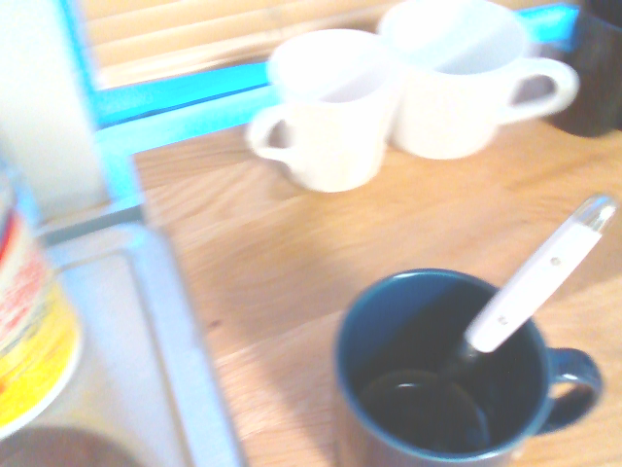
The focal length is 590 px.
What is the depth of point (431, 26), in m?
0.442
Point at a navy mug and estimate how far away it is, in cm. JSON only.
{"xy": [437, 379], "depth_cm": 29.2}
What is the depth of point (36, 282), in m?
0.279
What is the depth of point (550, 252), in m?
0.221
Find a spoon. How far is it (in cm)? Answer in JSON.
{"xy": [540, 282], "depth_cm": 22.2}
